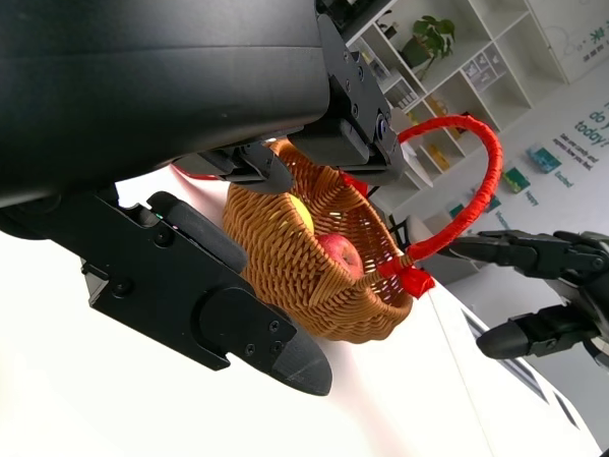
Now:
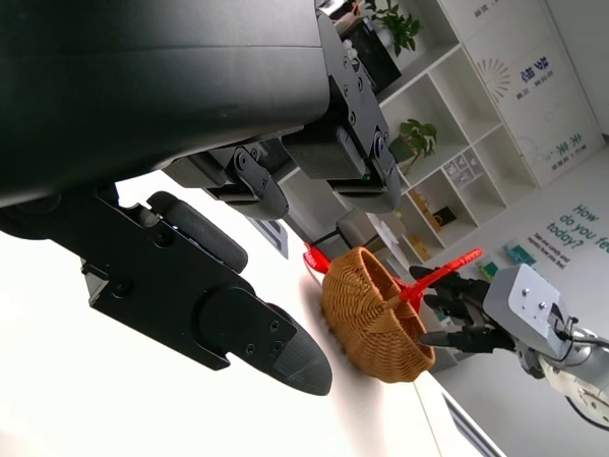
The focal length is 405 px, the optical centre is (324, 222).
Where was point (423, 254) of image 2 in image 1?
[442, 164]
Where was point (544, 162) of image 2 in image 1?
[575, 53]
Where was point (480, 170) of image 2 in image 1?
[503, 68]
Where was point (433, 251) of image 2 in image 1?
[453, 160]
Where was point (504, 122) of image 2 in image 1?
[531, 10]
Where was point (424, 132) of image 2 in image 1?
[441, 30]
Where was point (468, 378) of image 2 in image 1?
[490, 285]
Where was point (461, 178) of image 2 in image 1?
[481, 79]
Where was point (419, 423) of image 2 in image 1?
[439, 346]
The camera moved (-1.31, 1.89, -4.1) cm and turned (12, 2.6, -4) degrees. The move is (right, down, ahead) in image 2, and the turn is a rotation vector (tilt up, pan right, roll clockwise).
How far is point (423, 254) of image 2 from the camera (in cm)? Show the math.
Match in image 1: (442, 164)
Lens distortion: small
Without the rotation = (442, 164) rotated by (-12, -2.6, 4) degrees = (422, 257)
Shift in y = 257 - 254 = 3 px, too small to triangulate
Depth ≈ 416.4 cm
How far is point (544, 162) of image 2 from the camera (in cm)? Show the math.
Match in image 1: (575, 53)
Lens distortion: small
Without the rotation = (575, 53) rotated by (-12, -2.6, 4) degrees = (544, 164)
Shift in y = 164 - 162 = 2 px, too small to triangulate
Depth ≈ 373.9 cm
